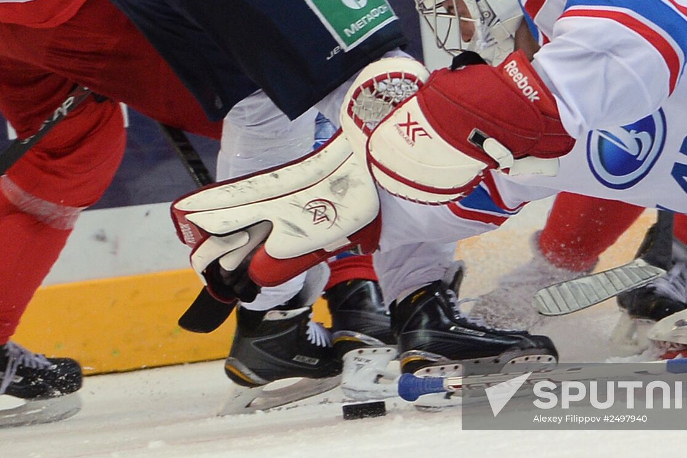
Q: What's the z-distance of the goalie catching glove at (x=295, y=199) from the camera?
A: Maybe 2.68 m.
Q: Quick one: depth of the red hockey sock at (x=583, y=229)?
A: About 3.38 m.
Q: Report the depth value at the black ice skate at (x=458, y=333).
A: Depth: 3.01 m.
Q: Work out how far the spot at pixel (x=151, y=269) is from the camera's viewpoint.
A: It's about 4.06 m away.
Q: Between the spot at pixel (x=162, y=245) and the black hockey stick at (x=204, y=301), what's closest to the camera?
A: The black hockey stick at (x=204, y=301) is closer.
Q: how far is it the spot at pixel (x=151, y=269) to the goalie catching glove at (x=295, y=199)
A: 1.47 m or so.
Q: I want to know how far the spot at pixel (x=338, y=45) is from the camera.
A: Close to 2.61 m.
